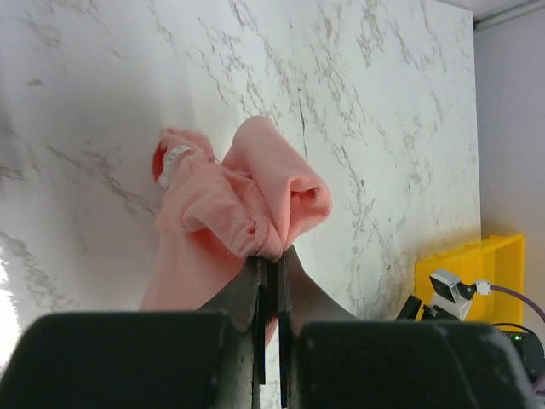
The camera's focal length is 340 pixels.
Range to the pink cloth seen at (247, 192), in centimetres? Answer: 14.7
what's the real distance the pink cloth seen at (247, 192) to the surface at (202, 27)
[centimetres] Answer: 30.2
Would you say the surface at (202, 27) sits under 29 cm away from the camera? Answer: Nope.
which is nearer, the surface at (193, 62) or the surface at (27, 112) Answer: surface at (27, 112)
Which is nearest the camera out of the surface at (335, 328) and the surface at (404, 238)? Answer: surface at (335, 328)
